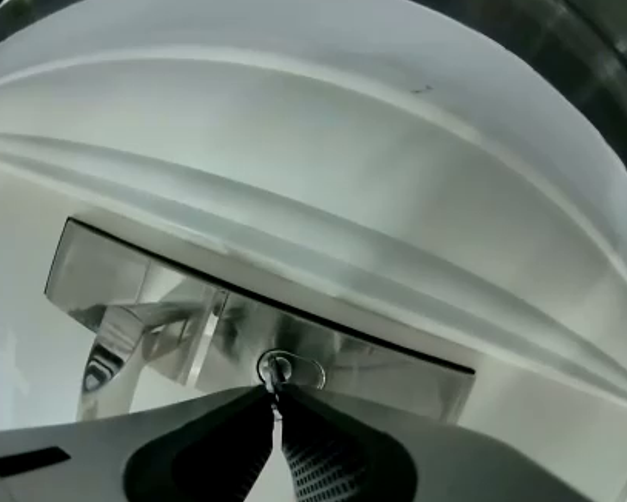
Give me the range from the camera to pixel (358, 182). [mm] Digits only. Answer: 110
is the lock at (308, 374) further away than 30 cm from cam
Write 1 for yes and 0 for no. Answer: 0
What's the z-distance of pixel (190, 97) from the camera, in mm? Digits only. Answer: 105
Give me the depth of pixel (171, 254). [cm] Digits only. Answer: 13.0
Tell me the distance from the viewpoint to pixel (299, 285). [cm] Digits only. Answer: 13.3
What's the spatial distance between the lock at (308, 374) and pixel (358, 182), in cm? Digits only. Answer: 10.7
